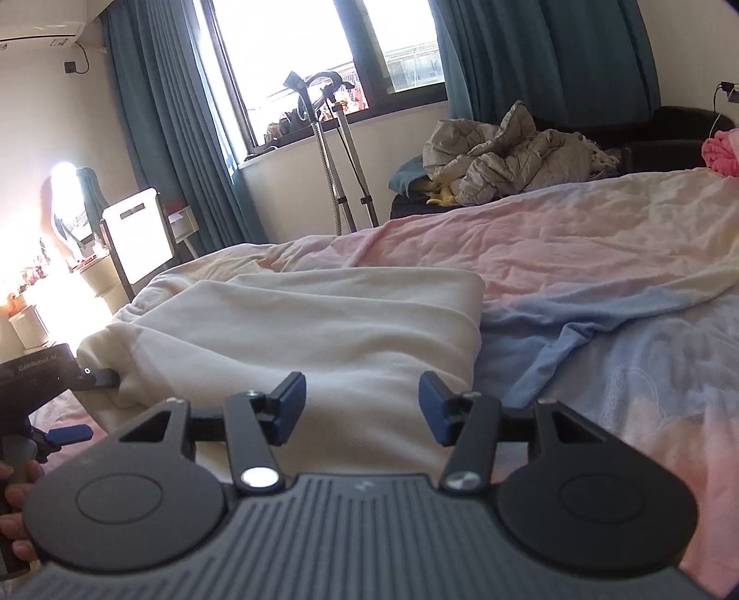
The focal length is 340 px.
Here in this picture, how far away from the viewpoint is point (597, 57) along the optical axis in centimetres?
110.6

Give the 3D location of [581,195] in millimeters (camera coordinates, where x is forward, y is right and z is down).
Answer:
(485, 375, -173)

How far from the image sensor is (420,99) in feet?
5.02

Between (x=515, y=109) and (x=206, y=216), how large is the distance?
1687mm

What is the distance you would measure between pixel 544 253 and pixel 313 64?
1.81 m

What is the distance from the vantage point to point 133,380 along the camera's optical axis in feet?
0.74

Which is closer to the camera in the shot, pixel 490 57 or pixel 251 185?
pixel 490 57

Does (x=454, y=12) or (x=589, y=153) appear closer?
(x=589, y=153)

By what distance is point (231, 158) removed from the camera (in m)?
1.71

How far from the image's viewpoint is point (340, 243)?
21.61 inches

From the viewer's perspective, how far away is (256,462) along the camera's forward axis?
6.2 centimetres

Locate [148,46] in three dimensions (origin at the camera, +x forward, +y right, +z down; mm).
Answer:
(1353, -1284, -1507)

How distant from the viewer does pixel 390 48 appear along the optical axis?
147.6 centimetres

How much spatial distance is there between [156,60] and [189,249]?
47.43 inches

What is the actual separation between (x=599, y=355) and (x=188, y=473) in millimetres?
280

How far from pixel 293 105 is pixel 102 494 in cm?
211.0

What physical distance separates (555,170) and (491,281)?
90.9cm

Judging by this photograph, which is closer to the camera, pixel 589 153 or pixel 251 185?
pixel 589 153

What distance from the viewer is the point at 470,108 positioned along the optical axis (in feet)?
4.33

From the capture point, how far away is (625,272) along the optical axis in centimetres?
30.7

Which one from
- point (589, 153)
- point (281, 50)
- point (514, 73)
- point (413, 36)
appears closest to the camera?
point (589, 153)

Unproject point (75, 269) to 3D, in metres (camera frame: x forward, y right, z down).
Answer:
(1.109, -1.241, -0.121)

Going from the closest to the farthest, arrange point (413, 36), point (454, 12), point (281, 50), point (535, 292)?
point (535, 292)
point (454, 12)
point (413, 36)
point (281, 50)
